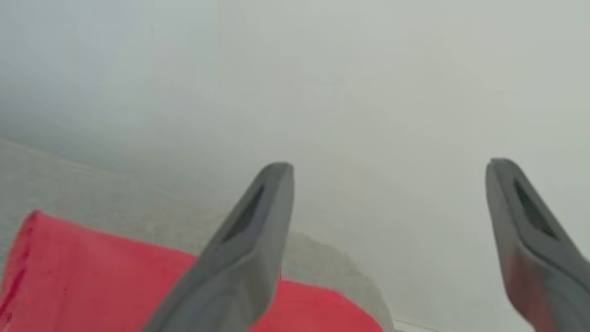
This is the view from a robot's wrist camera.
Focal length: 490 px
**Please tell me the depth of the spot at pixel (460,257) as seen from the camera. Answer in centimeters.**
56.4 cm

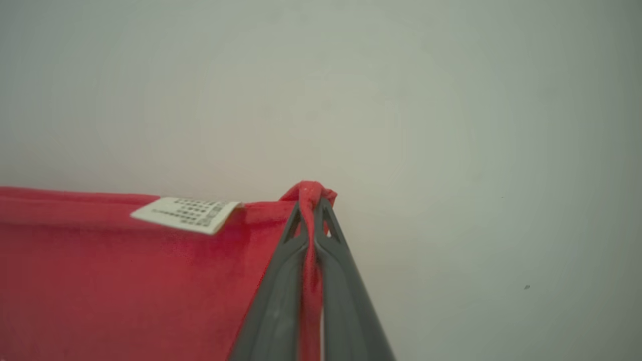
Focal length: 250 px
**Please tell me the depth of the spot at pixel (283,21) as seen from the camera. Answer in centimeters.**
16.7 cm

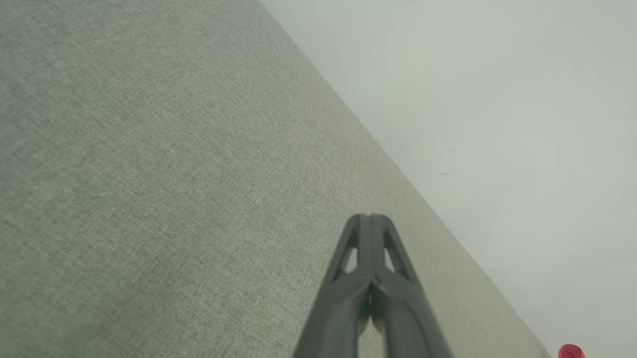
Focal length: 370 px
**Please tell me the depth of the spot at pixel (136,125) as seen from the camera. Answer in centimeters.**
19.6 cm

